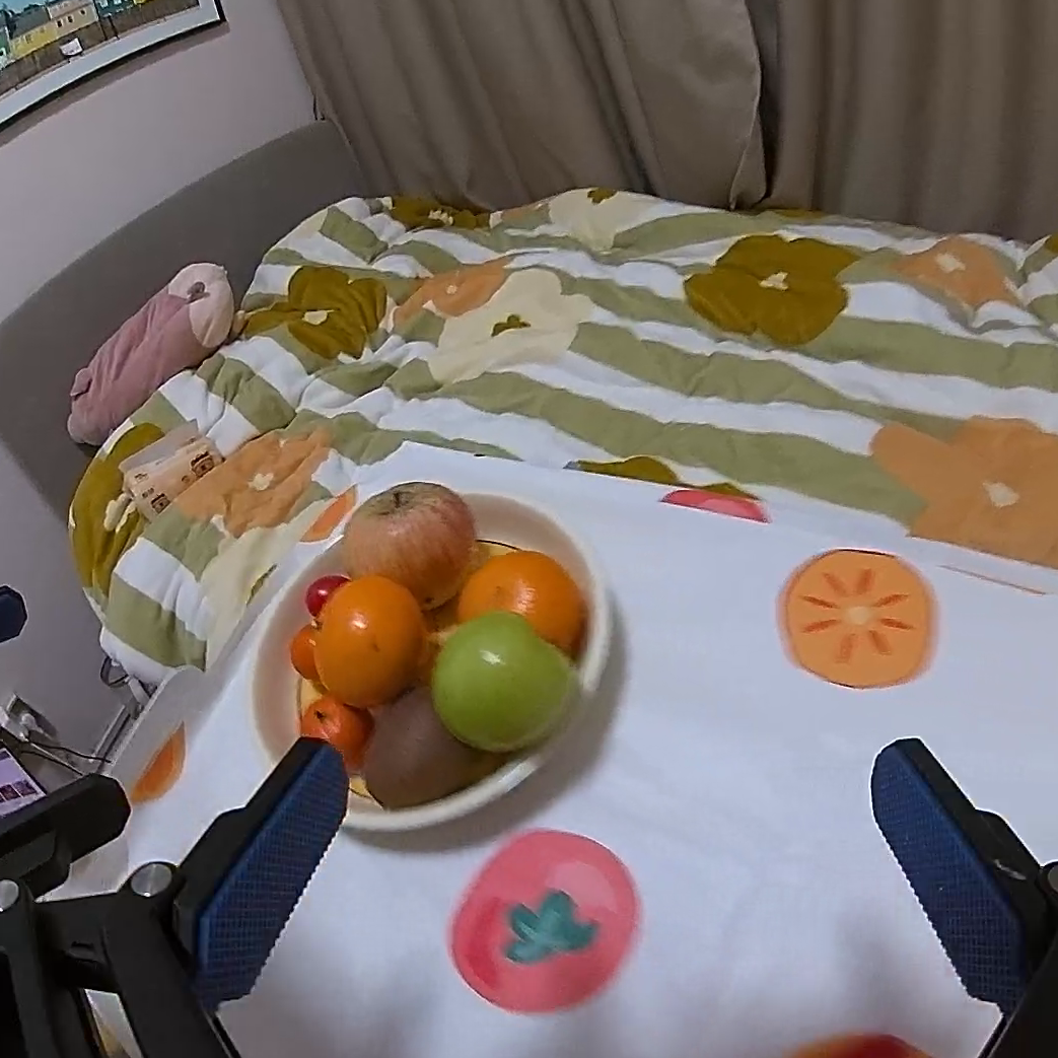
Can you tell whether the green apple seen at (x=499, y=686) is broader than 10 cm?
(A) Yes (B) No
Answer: B
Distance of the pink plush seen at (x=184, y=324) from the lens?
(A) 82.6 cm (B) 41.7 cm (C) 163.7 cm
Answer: A
